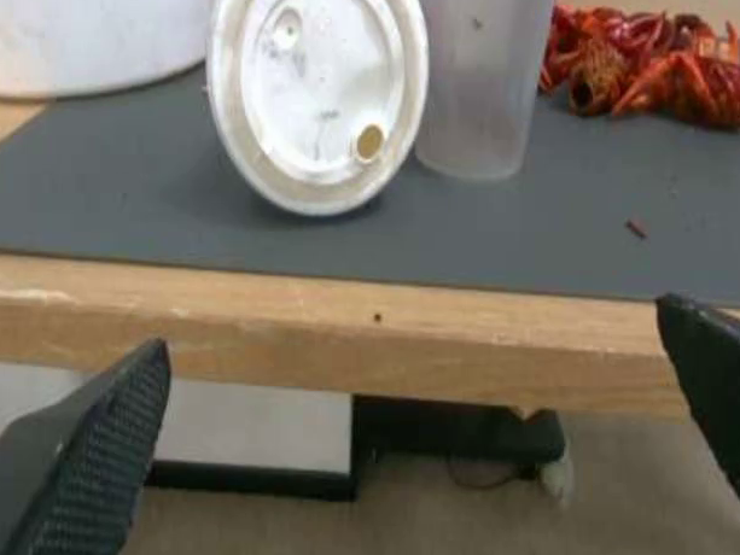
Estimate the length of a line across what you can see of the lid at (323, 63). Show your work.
Actual span ≈ 8.6 cm
Edges: (208, 63), (426, 63)
Span in pixels = 426 - 208 = 218 px
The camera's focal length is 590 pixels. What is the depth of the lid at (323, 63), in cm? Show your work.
Depth = focal length × actual span / span in pixels = 590 × 8.6 / 218 = 23.3 cm
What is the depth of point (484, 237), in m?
0.25
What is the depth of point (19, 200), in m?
0.26
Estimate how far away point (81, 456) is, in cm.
8.4
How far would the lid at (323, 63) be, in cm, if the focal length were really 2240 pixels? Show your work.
Depth = focal length × actual span / span in pixels = 2240 × 8.6 / 218 = 88.4 cm
